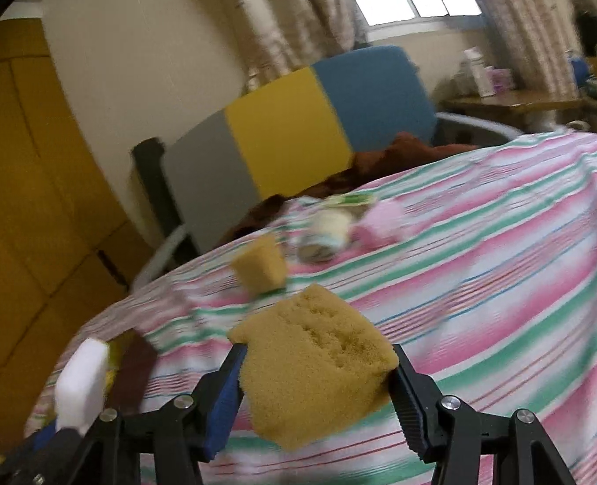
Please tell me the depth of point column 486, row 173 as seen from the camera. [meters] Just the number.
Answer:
0.345
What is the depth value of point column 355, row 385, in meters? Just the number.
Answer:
0.085
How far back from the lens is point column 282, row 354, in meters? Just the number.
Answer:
0.100
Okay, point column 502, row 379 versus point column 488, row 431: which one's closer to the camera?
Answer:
point column 488, row 431
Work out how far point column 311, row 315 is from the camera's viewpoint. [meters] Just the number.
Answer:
0.117
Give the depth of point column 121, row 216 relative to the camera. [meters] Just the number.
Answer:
1.366
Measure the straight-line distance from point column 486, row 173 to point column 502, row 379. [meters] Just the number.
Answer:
0.344
